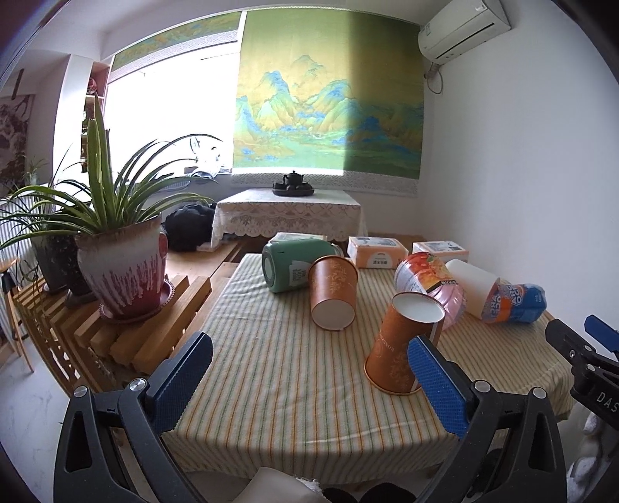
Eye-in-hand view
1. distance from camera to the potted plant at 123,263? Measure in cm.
24.6 centimetres
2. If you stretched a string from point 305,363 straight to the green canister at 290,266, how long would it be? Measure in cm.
14.7 centimetres
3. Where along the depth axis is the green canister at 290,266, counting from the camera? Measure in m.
0.345 metres
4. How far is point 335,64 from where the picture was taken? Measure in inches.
53.1 inches
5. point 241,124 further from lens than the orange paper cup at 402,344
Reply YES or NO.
YES
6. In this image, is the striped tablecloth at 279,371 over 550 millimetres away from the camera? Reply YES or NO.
NO
